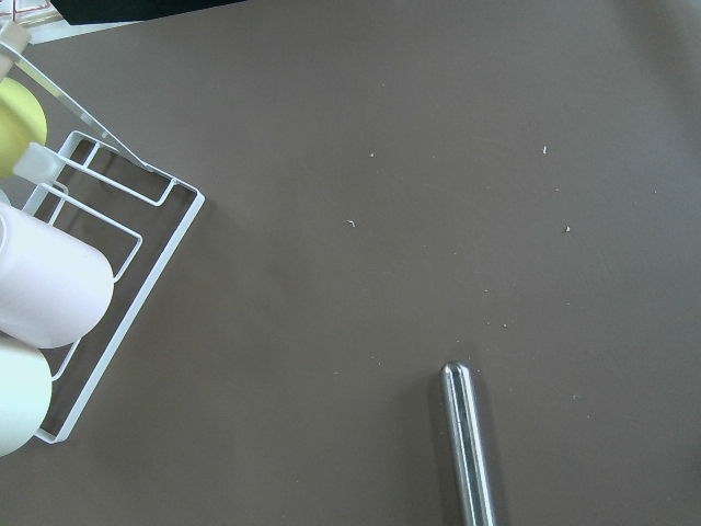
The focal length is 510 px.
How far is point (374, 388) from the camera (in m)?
0.39
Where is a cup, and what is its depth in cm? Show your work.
Pixel: (57, 282)
Edge pixels: (56, 228), (56, 346)
Size in the image = 346 - 228 = 118 px
Physical size ~ 7.7 cm
Depth = focal length * physical size / size in the image = 510 * 7.7 / 118 = 33.3 cm
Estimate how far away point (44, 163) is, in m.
0.35
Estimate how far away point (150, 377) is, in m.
0.40
